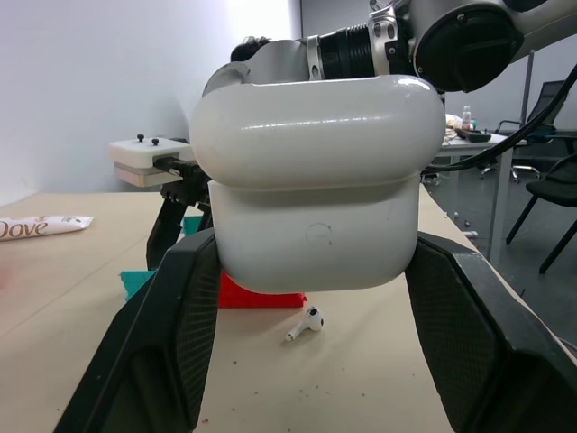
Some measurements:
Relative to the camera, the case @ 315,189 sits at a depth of 3.1 in.
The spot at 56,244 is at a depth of 18.7 in.
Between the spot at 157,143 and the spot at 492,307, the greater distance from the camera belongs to the spot at 157,143.
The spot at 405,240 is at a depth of 3.2 in.
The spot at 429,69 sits 9.5 in from the camera.
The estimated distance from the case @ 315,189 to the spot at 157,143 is 7.4 in.
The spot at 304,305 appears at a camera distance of 11.3 in.
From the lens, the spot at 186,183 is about 9.5 in away.
